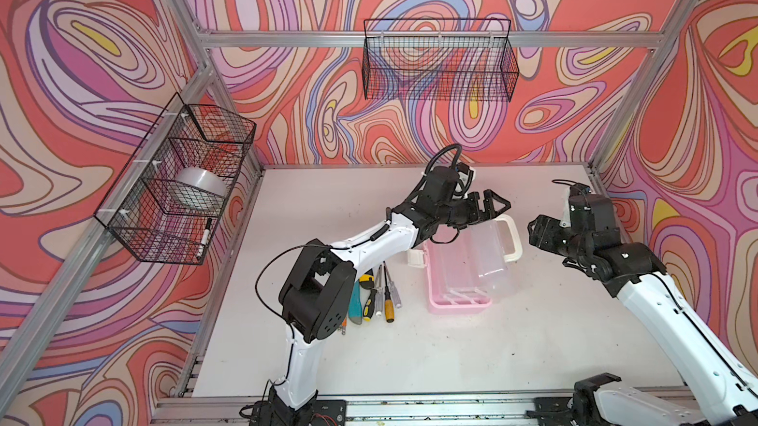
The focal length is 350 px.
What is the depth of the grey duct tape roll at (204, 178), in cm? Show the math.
Actual span ≈ 11.0 cm
Edge pixels: (178, 171), (229, 186)
Span in pixels = √((229 - 178)² + (186 - 171)²) = 53 px
Distance = focal length · actual span / span in pixels = 350 · 11.0 / 53 = 72.6 cm
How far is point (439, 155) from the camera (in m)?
0.694
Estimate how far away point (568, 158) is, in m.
1.289
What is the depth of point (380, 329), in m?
0.887
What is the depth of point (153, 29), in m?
0.784
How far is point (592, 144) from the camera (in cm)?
123.3
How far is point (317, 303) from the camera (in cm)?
51.3
